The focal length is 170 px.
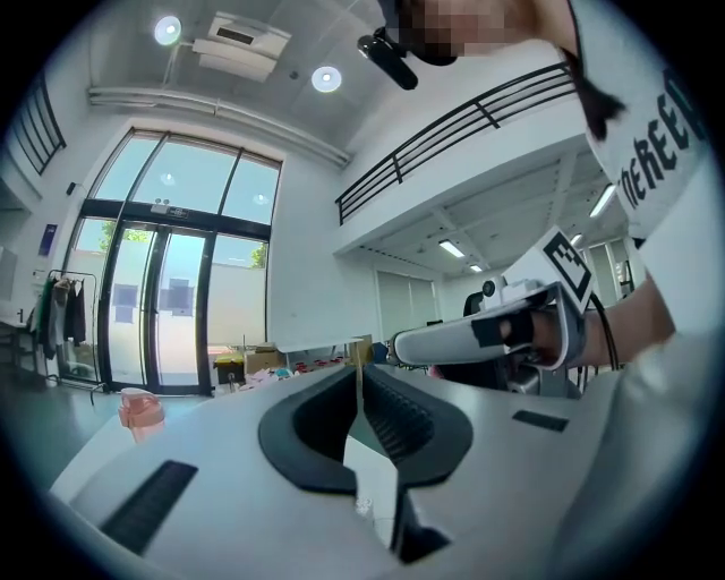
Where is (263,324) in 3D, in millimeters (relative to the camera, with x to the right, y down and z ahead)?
(-1474, 593, 2344)

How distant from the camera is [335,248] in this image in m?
3.088

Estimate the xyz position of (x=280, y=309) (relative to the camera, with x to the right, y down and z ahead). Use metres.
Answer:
(-1.186, 0.360, 2.363)

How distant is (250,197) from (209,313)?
2014 mm

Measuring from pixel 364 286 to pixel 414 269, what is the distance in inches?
79.77

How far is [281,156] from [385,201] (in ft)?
8.272

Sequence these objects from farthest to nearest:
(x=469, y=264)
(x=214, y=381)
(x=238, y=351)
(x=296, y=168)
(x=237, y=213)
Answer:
(x=469, y=264) → (x=296, y=168) → (x=237, y=213) → (x=238, y=351) → (x=214, y=381)

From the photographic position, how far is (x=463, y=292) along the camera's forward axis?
5.028 m

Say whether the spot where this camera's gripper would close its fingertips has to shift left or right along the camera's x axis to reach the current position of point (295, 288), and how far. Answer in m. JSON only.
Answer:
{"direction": "left", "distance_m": 1.035}

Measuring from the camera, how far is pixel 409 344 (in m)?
0.111

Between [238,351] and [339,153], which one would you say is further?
[339,153]

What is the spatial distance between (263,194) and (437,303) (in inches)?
221.45

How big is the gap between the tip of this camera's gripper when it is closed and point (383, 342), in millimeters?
3683

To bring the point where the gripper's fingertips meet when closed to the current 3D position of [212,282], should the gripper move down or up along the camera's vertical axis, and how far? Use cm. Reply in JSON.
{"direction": "up", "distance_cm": 9.2}

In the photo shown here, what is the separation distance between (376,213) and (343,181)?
1804 mm

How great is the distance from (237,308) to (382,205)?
2.559m

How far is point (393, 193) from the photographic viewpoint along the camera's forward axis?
7.026 ft

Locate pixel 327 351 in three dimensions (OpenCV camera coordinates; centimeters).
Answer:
(-47.9, 96.0, 235.0)

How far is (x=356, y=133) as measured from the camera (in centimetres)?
298.9

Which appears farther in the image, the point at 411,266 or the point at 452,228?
the point at 411,266

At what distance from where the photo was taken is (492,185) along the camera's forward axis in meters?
1.713

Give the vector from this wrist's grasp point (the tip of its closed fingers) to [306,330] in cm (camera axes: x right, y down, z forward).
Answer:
(-85.5, 64.3, 242.5)

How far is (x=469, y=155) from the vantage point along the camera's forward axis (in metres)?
1.361

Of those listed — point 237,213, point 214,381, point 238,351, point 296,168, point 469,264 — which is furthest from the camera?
point 469,264

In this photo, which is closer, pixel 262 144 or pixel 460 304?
pixel 262 144

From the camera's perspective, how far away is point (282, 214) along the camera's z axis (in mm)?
2651

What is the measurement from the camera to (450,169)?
5.048 ft
